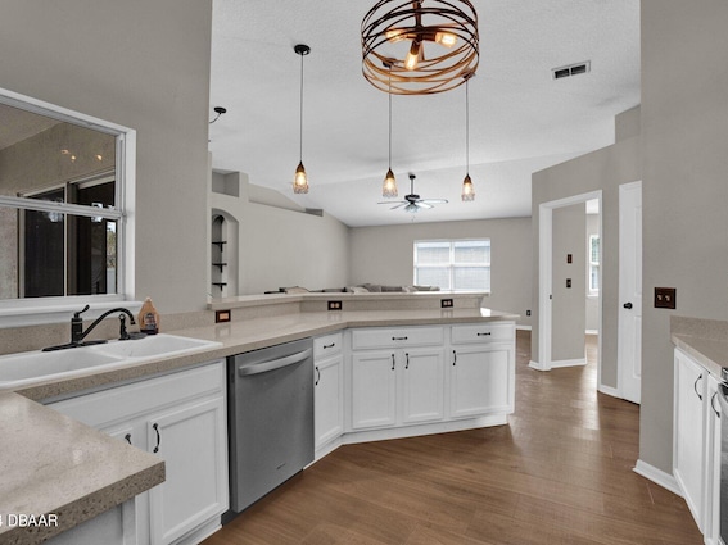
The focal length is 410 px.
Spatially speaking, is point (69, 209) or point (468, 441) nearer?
point (69, 209)

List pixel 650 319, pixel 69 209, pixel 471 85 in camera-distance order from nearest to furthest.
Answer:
pixel 69 209, pixel 650 319, pixel 471 85

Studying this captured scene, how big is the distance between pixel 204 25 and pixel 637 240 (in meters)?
3.90

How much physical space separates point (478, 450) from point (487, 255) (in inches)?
279

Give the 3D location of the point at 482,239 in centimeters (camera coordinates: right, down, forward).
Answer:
(270, -76, 936)

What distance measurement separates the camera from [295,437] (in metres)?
2.32

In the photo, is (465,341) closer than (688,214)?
No

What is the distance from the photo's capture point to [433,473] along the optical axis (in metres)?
2.47

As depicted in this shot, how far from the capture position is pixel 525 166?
6760 millimetres

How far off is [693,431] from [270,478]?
2.04m

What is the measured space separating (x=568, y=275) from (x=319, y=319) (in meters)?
3.68

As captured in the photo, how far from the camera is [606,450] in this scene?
280 centimetres

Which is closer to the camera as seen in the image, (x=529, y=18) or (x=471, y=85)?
(x=529, y=18)

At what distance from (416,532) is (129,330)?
1.76 m

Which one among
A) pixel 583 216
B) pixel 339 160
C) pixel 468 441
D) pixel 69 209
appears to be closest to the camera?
pixel 69 209

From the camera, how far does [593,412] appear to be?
3.57m

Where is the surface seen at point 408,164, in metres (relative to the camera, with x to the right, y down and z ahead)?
(0.74, -1.77, 6.73)

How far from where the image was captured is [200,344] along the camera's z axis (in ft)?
6.29

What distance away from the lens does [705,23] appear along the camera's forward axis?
2.09 m

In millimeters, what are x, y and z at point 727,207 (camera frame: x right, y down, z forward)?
(1795, -323, 2011)

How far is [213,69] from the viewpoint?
345cm

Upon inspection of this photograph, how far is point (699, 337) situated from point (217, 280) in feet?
22.7

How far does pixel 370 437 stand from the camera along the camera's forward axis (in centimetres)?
293
